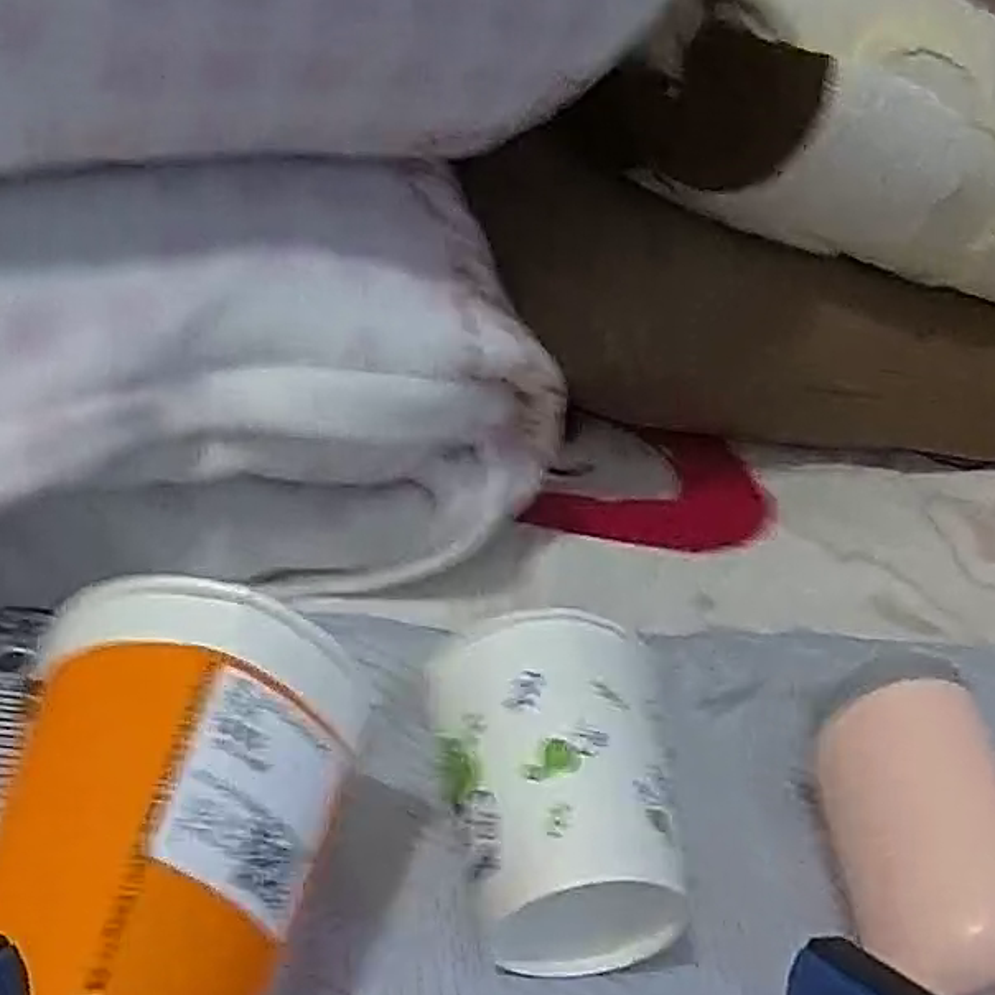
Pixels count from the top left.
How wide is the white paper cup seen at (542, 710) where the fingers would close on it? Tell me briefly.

Close to 0.057 metres.

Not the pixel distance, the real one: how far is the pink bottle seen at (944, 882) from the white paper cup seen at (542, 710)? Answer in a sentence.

My estimate is 0.128 metres.

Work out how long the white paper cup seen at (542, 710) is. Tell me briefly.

Looks like 0.100 metres.

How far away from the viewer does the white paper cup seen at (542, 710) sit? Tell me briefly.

About 0.318 metres from the camera.

